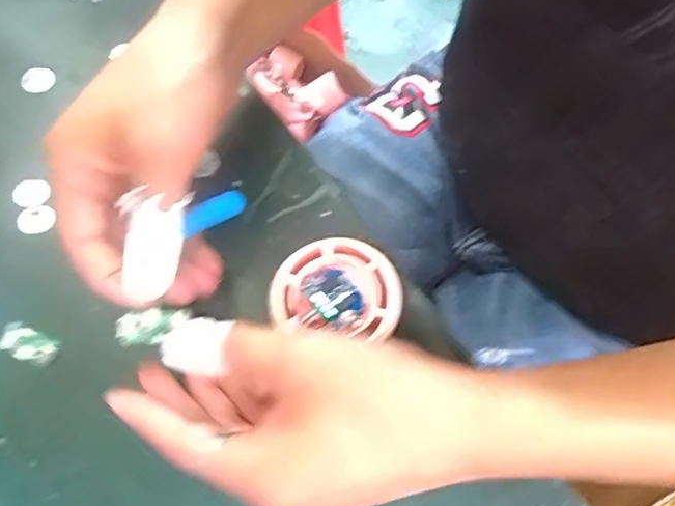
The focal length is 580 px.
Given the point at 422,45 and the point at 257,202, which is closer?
the point at 257,202

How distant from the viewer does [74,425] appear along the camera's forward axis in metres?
0.301

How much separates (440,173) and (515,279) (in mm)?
99

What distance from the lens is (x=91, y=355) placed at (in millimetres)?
311

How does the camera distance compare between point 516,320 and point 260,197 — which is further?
point 516,320

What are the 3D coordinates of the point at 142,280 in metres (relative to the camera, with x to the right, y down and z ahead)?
(-0.091, 0.013, 0.269)

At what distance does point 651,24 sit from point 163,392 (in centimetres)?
26.4

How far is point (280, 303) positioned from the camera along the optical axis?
0.264 metres

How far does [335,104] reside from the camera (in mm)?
924

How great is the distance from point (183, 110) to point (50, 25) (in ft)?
0.610

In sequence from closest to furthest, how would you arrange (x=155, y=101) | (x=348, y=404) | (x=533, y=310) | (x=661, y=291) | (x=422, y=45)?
(x=348, y=404) < (x=155, y=101) < (x=661, y=291) < (x=533, y=310) < (x=422, y=45)

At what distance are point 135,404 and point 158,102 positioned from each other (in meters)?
0.133

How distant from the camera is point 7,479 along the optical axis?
289mm

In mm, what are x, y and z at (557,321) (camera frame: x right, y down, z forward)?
(157, 49, 419)

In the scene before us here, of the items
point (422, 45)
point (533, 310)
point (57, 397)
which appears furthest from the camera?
point (422, 45)

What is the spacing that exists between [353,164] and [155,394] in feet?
0.808

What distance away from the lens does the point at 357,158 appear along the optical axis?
0.452 m

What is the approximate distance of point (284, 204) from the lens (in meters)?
0.332

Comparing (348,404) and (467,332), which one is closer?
(348,404)

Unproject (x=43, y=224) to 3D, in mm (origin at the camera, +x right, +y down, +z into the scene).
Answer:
(-172, -17, 336)

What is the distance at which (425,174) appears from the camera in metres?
0.458

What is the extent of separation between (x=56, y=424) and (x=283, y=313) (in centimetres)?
14.3

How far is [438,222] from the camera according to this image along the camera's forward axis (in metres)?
0.458
